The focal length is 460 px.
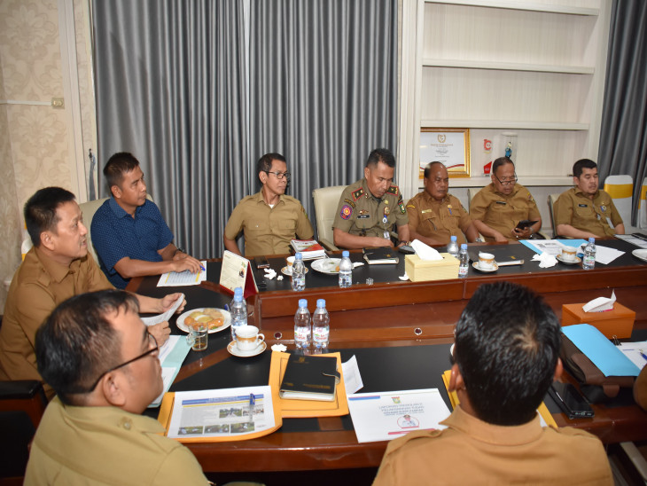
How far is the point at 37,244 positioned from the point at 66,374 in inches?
41.7

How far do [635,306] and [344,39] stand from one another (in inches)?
109

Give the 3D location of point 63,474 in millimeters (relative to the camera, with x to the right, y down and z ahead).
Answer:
(-501, 447, 883)

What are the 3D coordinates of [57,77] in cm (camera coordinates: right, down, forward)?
(-191, -119, 329)

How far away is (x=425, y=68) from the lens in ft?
13.5

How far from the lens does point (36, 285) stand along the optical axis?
1.66 meters

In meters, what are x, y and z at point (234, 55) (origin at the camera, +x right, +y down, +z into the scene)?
(-0.67, -1.41, 3.45)

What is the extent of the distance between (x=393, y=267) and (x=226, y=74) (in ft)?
6.88

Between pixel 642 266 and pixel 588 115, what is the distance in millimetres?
2417

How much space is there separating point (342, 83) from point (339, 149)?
1.72 feet

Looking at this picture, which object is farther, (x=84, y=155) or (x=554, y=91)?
(x=554, y=91)

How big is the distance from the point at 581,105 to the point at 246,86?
10.3 feet

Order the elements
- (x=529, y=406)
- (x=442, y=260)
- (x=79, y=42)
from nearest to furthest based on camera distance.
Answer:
(x=529, y=406) < (x=442, y=260) < (x=79, y=42)

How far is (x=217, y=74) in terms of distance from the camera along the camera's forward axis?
348cm

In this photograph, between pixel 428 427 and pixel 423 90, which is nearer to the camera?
pixel 428 427

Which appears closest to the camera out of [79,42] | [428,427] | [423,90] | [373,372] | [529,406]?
[529,406]

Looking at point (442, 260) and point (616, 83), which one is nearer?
point (442, 260)

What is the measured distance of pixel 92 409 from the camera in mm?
913

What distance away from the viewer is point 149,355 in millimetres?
1056

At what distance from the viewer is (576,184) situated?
3.81 m

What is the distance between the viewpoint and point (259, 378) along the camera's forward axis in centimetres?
146

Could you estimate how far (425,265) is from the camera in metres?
2.15

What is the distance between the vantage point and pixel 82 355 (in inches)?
36.6
